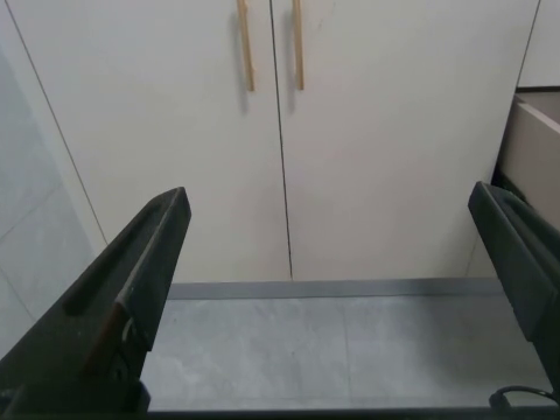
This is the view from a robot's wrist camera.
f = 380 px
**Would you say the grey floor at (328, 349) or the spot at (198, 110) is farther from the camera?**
The grey floor at (328, 349).

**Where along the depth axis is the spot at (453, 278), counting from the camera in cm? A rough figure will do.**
93 centimetres.

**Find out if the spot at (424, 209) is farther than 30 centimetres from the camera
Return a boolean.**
True

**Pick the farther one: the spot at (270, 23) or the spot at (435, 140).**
The spot at (435, 140).

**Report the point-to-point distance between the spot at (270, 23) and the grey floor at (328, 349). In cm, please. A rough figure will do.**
68 centimetres.

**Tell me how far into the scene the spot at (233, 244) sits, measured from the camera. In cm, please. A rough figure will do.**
84 centimetres.

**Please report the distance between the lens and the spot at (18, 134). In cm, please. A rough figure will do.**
64 centimetres.

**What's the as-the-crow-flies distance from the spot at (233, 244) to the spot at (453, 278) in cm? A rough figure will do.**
56 centimetres.

